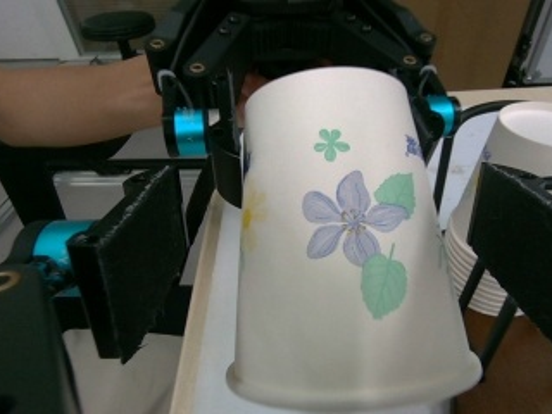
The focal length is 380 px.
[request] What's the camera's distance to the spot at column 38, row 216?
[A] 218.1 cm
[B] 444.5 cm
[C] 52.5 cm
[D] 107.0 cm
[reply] C
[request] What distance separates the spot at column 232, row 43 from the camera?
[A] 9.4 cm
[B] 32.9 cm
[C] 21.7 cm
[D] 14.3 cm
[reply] D
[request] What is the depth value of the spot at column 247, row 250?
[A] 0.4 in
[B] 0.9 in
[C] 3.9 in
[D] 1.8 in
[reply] C
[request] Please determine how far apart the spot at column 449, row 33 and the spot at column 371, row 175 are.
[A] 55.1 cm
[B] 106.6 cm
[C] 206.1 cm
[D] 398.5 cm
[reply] C
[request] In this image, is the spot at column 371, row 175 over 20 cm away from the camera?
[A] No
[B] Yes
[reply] A
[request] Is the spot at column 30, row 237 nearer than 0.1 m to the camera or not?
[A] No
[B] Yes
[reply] B
